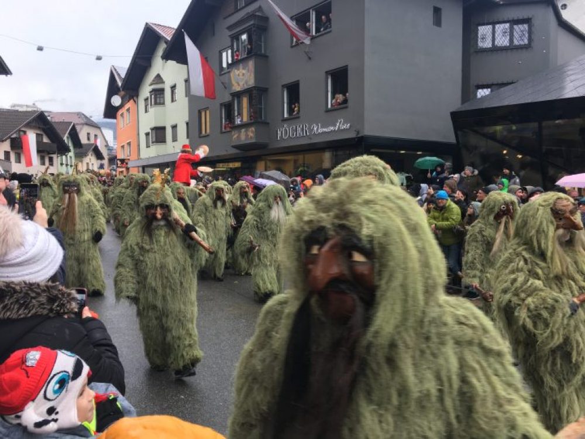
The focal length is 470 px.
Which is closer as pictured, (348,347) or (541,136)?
(348,347)

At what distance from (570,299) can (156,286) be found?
3236 mm

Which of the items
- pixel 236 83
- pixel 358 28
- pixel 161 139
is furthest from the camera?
pixel 161 139

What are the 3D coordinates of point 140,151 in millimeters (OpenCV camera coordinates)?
(-11881, -5288, 36688)

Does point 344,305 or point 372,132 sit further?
point 372,132

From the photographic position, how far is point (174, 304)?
13.9ft

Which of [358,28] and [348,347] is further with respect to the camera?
[358,28]

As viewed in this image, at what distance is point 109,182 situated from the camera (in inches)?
906

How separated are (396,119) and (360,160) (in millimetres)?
15008

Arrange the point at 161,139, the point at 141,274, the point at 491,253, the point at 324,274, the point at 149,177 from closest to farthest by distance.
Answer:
1. the point at 324,274
2. the point at 141,274
3. the point at 491,253
4. the point at 149,177
5. the point at 161,139

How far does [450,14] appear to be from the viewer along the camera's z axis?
62.2 ft

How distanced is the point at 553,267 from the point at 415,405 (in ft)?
7.41

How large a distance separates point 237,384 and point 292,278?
1.52 feet

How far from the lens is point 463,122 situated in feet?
51.3

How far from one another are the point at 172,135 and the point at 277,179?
2102 centimetres

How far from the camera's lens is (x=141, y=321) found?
4387mm

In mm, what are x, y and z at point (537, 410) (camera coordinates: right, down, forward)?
(1638, 1271, 3129)

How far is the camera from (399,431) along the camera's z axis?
1.28m

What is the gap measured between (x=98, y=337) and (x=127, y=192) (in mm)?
9365

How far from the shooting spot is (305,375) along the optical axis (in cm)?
139

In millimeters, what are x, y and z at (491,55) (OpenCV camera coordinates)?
(8632, -7132, 20375)

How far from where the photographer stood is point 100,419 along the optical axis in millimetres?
1860

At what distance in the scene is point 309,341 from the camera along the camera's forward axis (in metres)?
1.39
